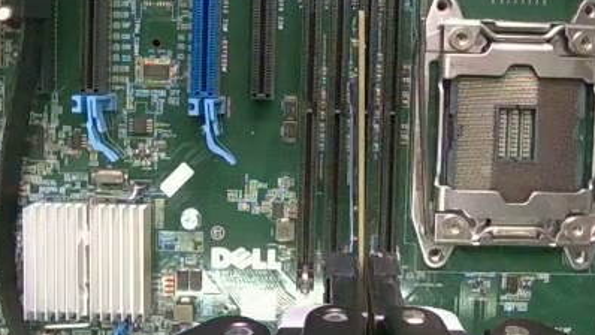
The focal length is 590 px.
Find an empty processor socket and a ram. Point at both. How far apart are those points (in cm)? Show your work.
Empty processor socket: at (516, 126), depth: about 22.0 cm
Ram: at (359, 136), depth: about 21.3 cm
Offset across the image: about 6.0 cm
Depth offset = 22.0 - 21.3 = 0.7 cm
Total distance = sqrt(offset across the image^2 + depth offset^2) = sqrt(6.0^2 + 0.7^2) = 6.0 cm
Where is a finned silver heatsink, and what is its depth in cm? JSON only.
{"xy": [87, 257], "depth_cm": 21.3}
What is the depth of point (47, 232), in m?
0.21
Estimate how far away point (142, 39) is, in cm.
21.9
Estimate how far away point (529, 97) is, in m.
0.22
